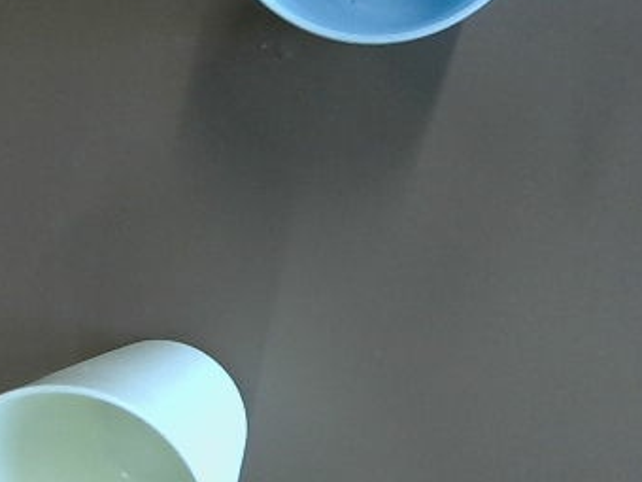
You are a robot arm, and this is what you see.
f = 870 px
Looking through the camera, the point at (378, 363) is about 29.0 centimetres away.
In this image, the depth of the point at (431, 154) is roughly 27.7 centimetres.
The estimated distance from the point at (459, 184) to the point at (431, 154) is 1.3 centimetres.
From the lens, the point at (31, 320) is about 30.3 centimetres away.
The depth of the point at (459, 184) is 27.8 centimetres.
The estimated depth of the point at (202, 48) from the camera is 28.2 centimetres.
